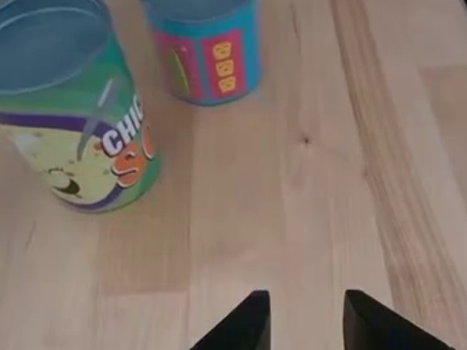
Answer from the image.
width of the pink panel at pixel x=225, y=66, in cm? Somewhere near 2.1 centimetres.
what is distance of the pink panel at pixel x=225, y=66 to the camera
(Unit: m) The pink panel at pixel x=225, y=66 sits about 0.245 metres away.
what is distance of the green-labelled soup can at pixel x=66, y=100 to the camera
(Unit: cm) Approximately 17.3 centimetres.
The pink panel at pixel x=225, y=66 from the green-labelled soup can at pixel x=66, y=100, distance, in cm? 10.0 centimetres or so.
